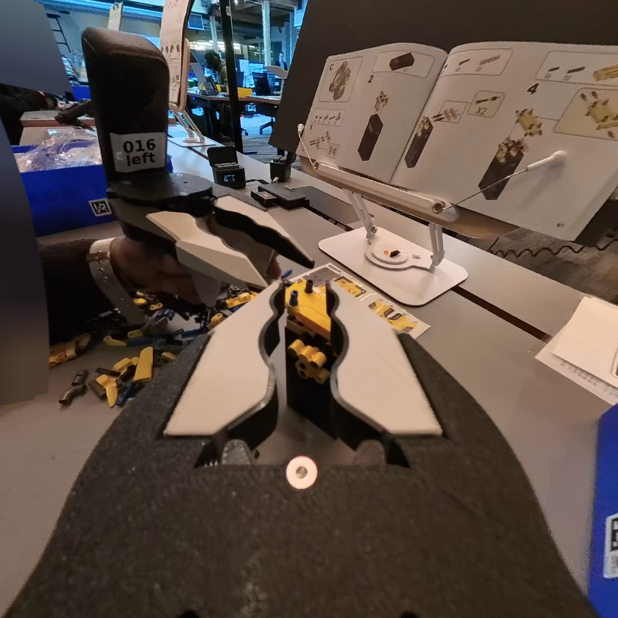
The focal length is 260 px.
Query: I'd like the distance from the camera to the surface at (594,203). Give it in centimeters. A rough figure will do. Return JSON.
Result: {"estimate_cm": 20}
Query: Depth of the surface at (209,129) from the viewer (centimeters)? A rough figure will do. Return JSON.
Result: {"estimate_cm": 459}
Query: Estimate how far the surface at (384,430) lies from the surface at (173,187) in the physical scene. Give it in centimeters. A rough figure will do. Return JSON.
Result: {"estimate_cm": 23}
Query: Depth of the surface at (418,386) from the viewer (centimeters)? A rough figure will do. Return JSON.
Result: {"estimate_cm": 8}
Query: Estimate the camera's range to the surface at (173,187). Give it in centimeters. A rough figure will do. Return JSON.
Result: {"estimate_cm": 20}
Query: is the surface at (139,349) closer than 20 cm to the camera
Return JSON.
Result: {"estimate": false}
